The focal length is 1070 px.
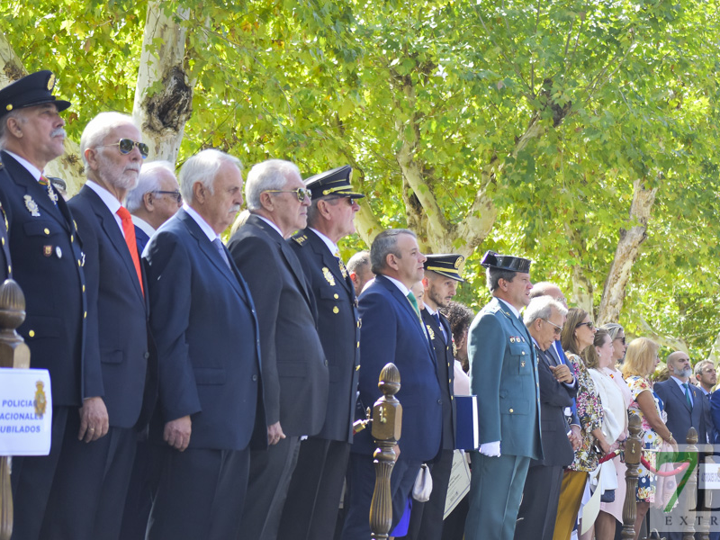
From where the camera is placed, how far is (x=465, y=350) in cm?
843

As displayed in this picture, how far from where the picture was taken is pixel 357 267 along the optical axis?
768 cm

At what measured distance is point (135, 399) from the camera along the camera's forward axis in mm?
4226

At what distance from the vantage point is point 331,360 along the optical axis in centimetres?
551

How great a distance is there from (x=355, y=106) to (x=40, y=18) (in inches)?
148

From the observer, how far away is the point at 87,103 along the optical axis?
11707 mm

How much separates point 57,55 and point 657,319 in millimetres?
21397

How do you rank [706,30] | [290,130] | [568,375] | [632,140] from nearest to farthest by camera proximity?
[568,375] < [290,130] < [632,140] < [706,30]

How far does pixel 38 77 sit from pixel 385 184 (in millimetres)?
12136

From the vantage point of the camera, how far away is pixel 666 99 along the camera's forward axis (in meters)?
16.3

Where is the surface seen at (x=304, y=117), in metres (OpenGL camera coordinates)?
(-0.67, 1.83, -12.84)

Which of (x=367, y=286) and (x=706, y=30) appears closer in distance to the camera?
(x=367, y=286)

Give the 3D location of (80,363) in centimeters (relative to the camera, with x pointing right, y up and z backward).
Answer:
(-103, -34, -393)

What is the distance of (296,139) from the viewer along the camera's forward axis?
37.6 ft

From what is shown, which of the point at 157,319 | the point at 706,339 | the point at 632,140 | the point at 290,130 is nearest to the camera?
the point at 157,319

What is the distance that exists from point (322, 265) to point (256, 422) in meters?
1.19

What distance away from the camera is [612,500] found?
30.2ft

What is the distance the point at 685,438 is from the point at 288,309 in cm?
750

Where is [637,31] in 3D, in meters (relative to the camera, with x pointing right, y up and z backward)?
(3.83, 3.28, -14.78)

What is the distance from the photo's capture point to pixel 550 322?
7767mm

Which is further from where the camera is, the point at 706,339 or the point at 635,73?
the point at 706,339

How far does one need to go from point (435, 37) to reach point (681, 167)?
3.97 metres

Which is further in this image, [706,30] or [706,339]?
[706,339]
